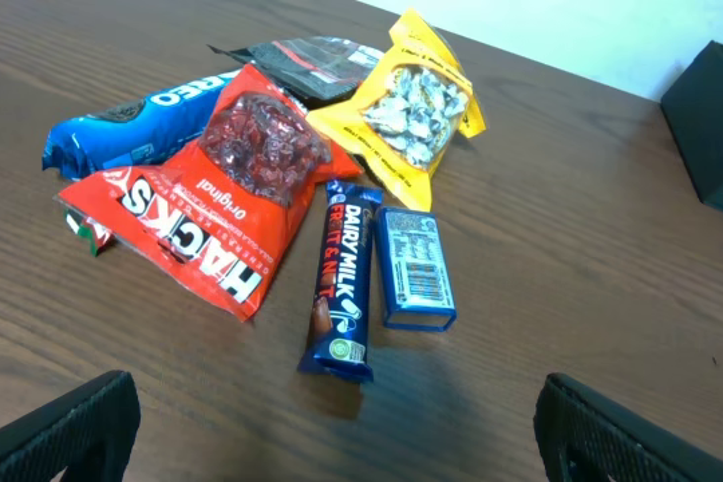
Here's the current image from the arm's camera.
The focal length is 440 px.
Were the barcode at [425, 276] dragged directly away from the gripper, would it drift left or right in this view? right
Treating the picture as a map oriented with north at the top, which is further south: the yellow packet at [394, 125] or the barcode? the barcode
